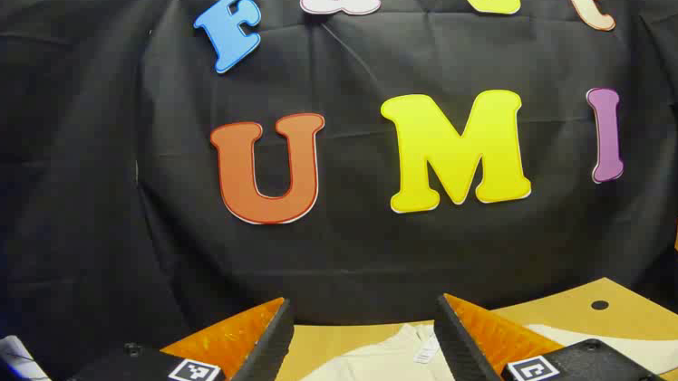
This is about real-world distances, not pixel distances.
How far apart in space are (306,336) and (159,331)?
0.509m

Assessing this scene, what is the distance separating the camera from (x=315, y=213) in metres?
0.690

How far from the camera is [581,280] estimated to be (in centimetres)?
59.2

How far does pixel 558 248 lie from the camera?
1.966 ft

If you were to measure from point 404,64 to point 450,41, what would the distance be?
15.8 cm

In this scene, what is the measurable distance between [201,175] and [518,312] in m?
0.950

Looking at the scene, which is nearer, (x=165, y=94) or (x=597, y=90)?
(x=597, y=90)

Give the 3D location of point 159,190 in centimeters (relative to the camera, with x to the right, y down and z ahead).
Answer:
(-52.4, 0.4, 72.6)

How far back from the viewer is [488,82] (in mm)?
611

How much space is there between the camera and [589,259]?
0.578 metres

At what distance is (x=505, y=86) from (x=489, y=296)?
0.628 metres

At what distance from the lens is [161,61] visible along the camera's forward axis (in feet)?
2.366

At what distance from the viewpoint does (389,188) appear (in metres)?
0.662

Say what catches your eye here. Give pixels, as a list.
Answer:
- worktop (605,319)

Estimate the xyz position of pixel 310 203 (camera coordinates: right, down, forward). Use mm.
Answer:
(-69, 35, 692)

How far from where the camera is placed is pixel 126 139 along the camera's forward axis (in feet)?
2.301
